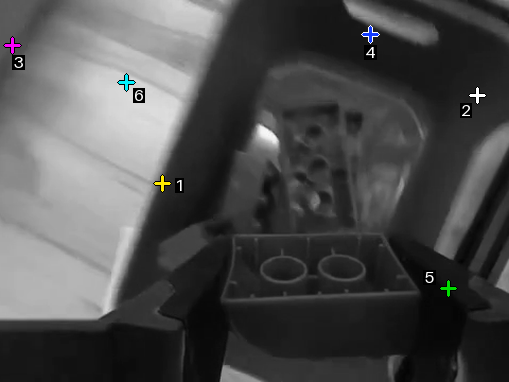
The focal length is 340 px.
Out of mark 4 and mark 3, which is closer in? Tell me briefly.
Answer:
Closer: mark 4
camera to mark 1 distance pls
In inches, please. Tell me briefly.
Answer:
Maybe 6.1 in.
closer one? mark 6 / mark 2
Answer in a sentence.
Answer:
Mark 2 is closer to the camera.
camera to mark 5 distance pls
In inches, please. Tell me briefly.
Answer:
Around 2.7 in.
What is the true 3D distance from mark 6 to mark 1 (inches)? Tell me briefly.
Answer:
Roughly 4.9 in.
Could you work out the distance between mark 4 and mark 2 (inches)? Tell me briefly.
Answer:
About 2.6 in.
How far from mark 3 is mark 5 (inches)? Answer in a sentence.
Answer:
They're about 11.5 in apart.
